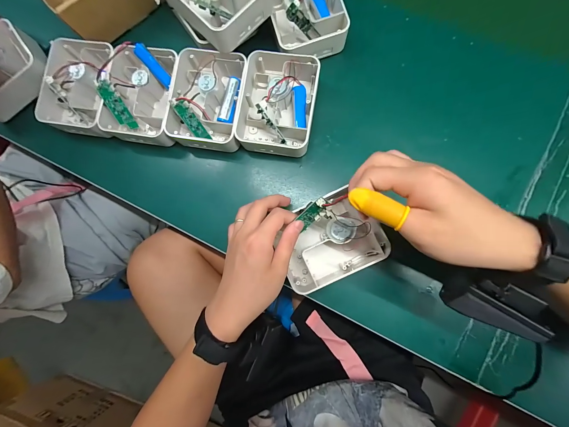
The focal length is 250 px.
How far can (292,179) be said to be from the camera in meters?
0.354

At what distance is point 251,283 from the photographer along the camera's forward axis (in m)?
0.249

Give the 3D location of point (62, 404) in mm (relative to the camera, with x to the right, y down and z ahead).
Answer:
(-772, 664, 855)

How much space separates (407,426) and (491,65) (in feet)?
1.588

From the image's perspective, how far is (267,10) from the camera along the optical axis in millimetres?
325

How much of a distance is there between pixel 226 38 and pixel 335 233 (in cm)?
28.4

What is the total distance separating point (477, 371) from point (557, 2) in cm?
53.5

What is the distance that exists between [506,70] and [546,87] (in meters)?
0.055

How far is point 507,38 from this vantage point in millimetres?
353

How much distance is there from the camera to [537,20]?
0.357 metres

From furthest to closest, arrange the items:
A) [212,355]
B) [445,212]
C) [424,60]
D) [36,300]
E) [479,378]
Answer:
1. [36,300]
2. [424,60]
3. [479,378]
4. [212,355]
5. [445,212]

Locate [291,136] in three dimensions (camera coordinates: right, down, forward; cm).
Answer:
(1.0, -11.0, 35.0)

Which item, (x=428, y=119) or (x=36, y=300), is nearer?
(x=428, y=119)

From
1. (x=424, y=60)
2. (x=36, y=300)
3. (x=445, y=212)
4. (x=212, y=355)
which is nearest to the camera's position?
(x=445, y=212)

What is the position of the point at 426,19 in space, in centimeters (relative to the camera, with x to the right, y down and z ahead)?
(21.2, -29.0, 36.6)

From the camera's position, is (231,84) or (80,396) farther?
(80,396)

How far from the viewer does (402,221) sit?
18.9 centimetres

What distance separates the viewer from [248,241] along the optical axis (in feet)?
0.848

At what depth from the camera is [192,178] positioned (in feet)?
1.236

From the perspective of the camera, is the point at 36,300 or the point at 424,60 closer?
the point at 424,60

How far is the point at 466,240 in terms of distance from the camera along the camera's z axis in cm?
17.6

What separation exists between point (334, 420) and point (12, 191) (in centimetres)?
72.8

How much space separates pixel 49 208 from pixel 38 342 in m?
0.718
